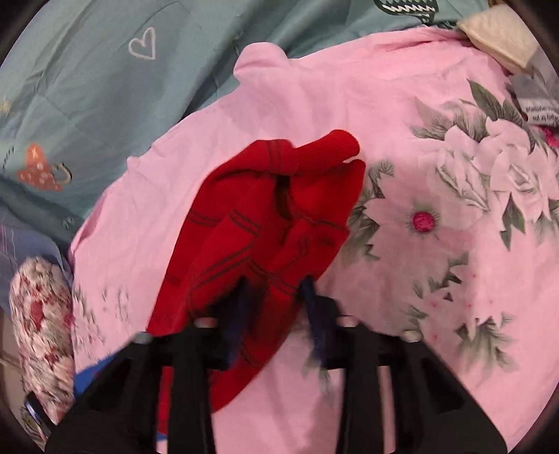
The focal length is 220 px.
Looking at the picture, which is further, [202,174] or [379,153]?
[202,174]

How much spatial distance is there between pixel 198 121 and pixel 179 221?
5.61 inches

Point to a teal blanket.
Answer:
[104,87]

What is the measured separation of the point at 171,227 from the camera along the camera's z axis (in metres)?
0.199

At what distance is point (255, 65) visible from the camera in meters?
0.171

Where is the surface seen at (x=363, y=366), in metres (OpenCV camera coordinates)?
(0.026, 0.043, 0.052)

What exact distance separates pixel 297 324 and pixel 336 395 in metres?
0.054

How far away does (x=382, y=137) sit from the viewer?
0.139 m

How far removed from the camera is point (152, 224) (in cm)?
22.5

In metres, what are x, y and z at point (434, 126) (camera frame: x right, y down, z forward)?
(0.126, -0.080, 0.124)

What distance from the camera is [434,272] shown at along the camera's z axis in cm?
10.0

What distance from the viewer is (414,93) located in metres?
0.127

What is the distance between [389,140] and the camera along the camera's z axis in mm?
137

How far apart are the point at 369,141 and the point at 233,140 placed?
13.6cm

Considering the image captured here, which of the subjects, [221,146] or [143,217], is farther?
[143,217]

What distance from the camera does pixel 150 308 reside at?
0.179 m

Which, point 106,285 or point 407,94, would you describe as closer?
point 407,94

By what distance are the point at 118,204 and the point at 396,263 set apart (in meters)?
0.395
